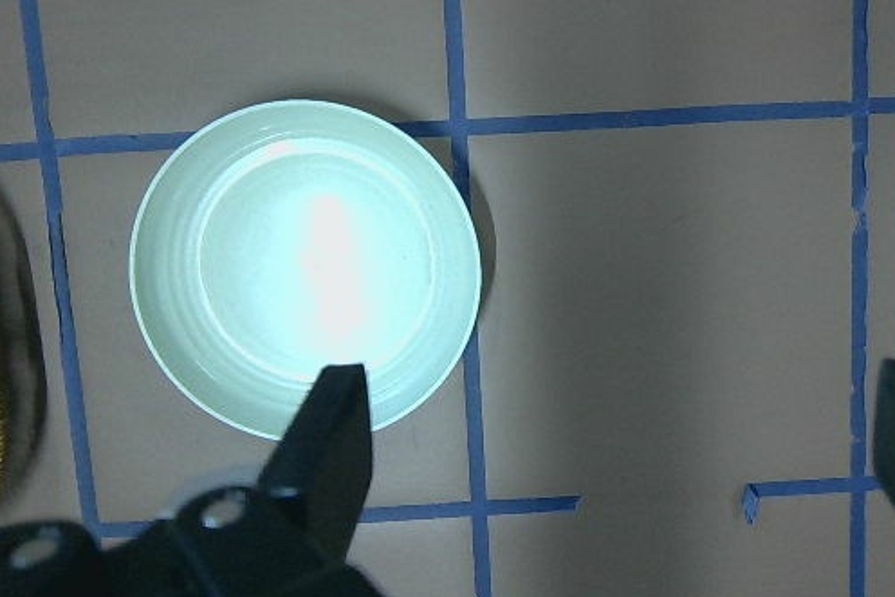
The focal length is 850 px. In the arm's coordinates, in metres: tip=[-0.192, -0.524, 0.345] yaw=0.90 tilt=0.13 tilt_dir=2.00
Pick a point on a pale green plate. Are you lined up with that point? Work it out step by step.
Pale green plate: at (305, 240)
Spot straight below the gripper: (559, 196)
Gap right in the image ≈ -0.148 m
Gap up in the image ≈ -0.023 m
Image right, in the arm's axes = (cos(yaw), sin(yaw)) = (cos(0.90), sin(0.90)) = (0.622, 0.783)
Image up, in the arm's axes = (-sin(yaw), cos(yaw)) = (-0.783, 0.622)
Move = gap right × image right + gap up × image up = -0.148 × (0.622, 0.783) + (-0.023) × (-0.783, 0.622) = (-0.074, -0.130) m
New position = tip + move = (-0.192, -0.524) + (-0.074, -0.130) = (-0.266, -0.654) m
Length of the move = √((-0.074)² + (-0.130)²) = 0.150 m
Lined up (within 0.02 m)? 0.150 ≥ 0.02, so no
